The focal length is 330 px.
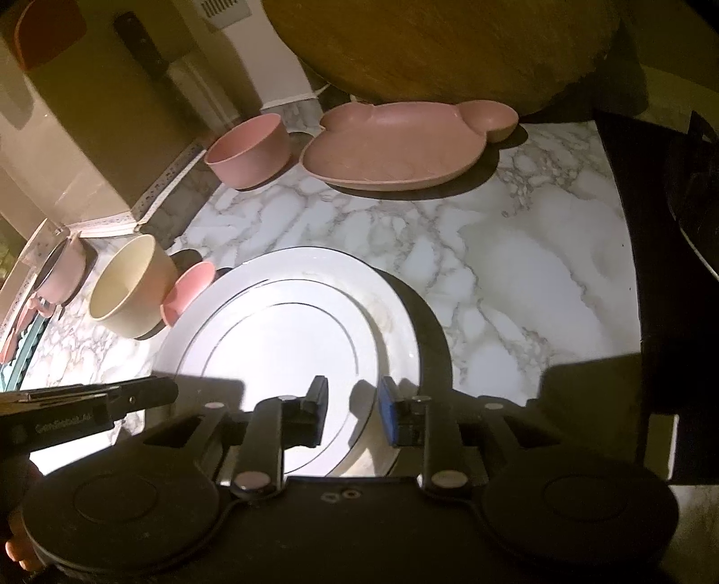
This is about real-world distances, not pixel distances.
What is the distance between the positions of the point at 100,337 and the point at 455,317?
1.286 ft

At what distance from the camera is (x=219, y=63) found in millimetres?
368

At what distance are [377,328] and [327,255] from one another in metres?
0.061

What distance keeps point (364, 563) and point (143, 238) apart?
37.8cm

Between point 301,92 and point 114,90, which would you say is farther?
point 301,92

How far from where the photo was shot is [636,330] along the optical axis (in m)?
0.153

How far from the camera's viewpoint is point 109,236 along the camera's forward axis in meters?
0.375

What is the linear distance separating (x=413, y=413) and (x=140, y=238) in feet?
1.161

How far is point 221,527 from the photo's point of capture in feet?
0.143

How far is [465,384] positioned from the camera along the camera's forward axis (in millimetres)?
181

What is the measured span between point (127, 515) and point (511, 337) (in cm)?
19.9

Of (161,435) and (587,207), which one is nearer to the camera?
(161,435)

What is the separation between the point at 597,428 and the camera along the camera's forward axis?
13.6 centimetres

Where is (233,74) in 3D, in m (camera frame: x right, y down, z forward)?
(-0.177, -0.345, 0.384)

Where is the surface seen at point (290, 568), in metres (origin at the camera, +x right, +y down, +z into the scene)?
(-0.009, 0.037, 0.037)

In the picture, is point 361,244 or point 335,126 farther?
point 335,126

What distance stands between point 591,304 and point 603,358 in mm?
37

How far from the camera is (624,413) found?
0.133 meters

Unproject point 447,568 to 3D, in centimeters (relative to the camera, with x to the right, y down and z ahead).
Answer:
(1.4, 3.8, 3.6)

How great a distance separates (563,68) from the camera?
216 millimetres

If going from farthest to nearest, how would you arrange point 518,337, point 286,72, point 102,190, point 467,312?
point 286,72, point 102,190, point 467,312, point 518,337

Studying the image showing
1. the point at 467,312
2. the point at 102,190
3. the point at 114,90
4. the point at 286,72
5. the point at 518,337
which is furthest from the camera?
the point at 286,72

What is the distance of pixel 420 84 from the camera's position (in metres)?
0.306
